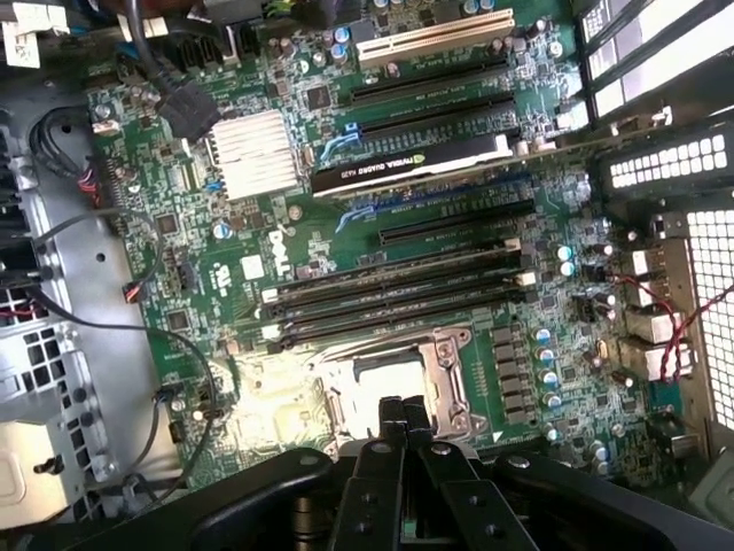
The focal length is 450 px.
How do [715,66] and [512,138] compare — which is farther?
[512,138]

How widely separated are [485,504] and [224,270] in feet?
0.739

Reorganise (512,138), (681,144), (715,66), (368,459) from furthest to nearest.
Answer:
(512,138), (681,144), (715,66), (368,459)

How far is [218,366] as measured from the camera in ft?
0.921

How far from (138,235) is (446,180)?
18.9cm

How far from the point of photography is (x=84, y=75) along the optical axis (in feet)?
0.864

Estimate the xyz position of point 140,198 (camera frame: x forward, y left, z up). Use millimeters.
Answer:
(271, 137, 50)

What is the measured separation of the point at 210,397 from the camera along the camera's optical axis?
262 mm

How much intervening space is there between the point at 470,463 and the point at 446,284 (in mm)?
167

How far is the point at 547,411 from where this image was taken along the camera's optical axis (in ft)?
0.905

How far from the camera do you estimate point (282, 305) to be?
26.5 cm

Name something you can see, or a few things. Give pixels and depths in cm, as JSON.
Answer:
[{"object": "green motherboard", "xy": [287, 247], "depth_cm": 27.1}, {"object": "metal-framed socket", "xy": [390, 387], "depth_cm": 27.0}]

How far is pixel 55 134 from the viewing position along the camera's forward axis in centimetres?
27.2

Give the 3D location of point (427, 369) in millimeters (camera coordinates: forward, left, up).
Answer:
(268, -36, -52)

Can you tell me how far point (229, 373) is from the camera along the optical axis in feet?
0.922

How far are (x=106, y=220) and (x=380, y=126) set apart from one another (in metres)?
0.185

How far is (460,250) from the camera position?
266 mm

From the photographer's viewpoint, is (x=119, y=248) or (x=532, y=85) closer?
(x=532, y=85)
